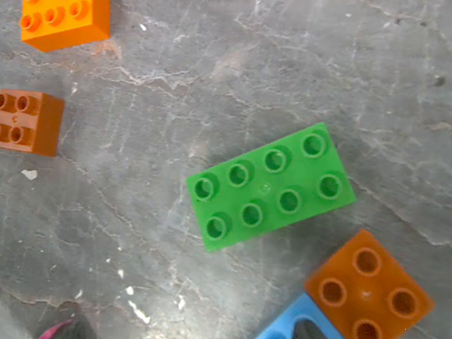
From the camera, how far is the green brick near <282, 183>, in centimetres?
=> 15.3cm
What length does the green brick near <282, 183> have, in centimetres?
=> 6.3cm
